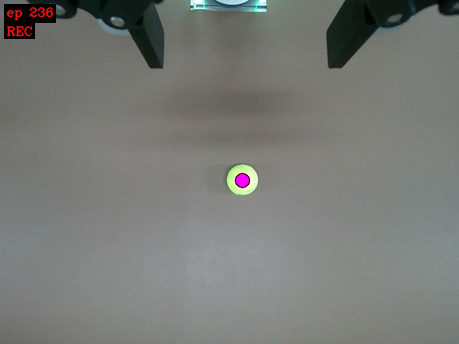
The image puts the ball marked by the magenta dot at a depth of 56.9 centimeters.
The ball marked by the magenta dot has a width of 6.7 centimeters.
